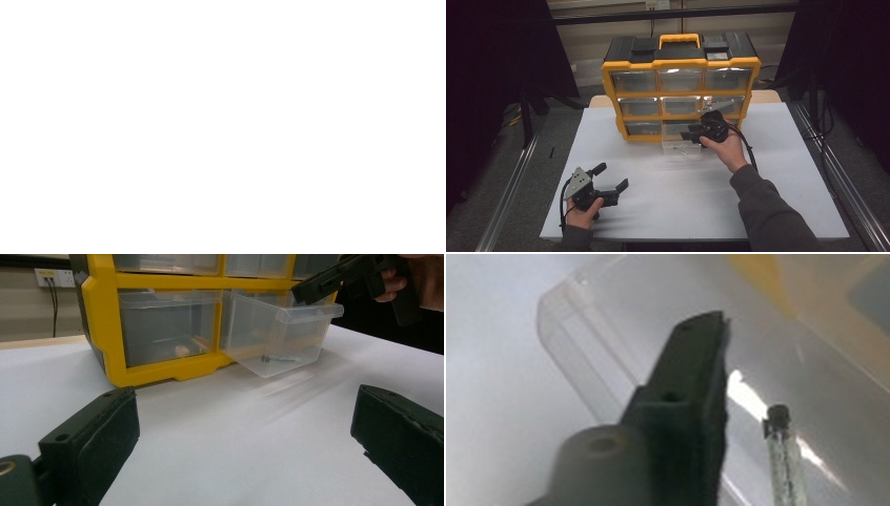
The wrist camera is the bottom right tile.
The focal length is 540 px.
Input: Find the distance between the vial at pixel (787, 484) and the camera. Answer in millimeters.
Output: 172
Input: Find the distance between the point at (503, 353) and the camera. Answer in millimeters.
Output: 289
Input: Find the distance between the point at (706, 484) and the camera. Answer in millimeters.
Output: 80
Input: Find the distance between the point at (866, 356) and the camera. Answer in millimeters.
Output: 184
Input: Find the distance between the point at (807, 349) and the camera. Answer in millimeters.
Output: 232
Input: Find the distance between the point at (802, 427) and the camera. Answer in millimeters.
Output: 215
